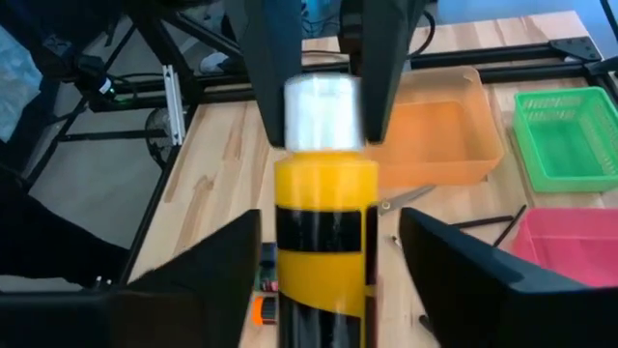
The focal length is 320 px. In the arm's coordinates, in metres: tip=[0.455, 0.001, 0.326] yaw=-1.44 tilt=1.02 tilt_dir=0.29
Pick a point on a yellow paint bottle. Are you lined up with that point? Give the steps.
Yellow paint bottle: pixel (324, 177)
Going straight down, the gripper lands at: (337, 224)
Gap right in the picture ≈ 0.000 m
Gap up in the picture ≈ 0.002 m
Picture right, in the arm's axes = (cos(yaw), sin(yaw)) = (cos(-1.44), sin(-1.44)) = (0.130, -0.991)
Picture up, in the arm's axes = (-sin(yaw), cos(yaw)) = (0.991, 0.130)
Move = gap right · picture right + gap up · picture up = 0.000 · (0.130, -0.991) + 0.002 · (0.991, 0.130) = (0.002, 0.000) m
Target = tip + move = (0.455, 0.001) + (0.002, 0.000) = (0.457, 0.001) m
Length of the move = √(0.002² + 0.000²) = 0.002 m
Lined up (within 0.02 m)? 0.002 < 0.02, so yes
